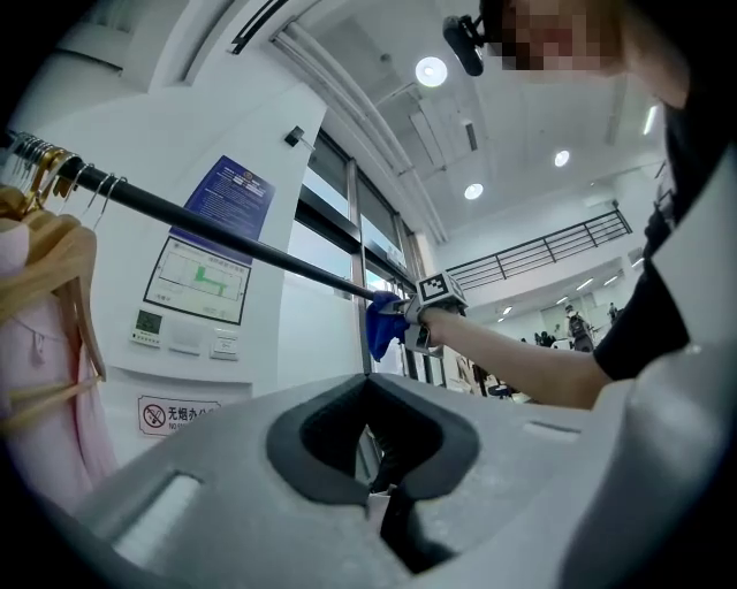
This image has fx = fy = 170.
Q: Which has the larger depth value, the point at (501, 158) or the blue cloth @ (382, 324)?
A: I think the point at (501, 158).
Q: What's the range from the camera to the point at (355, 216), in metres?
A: About 1.990 m from the camera.
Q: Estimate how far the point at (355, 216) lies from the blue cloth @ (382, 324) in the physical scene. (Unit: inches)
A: Close to 73.8 in.
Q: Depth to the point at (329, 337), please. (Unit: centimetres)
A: About 123.8 cm.
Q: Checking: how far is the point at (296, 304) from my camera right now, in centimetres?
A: 109.4 cm, roughly.
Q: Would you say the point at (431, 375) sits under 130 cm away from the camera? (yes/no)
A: no
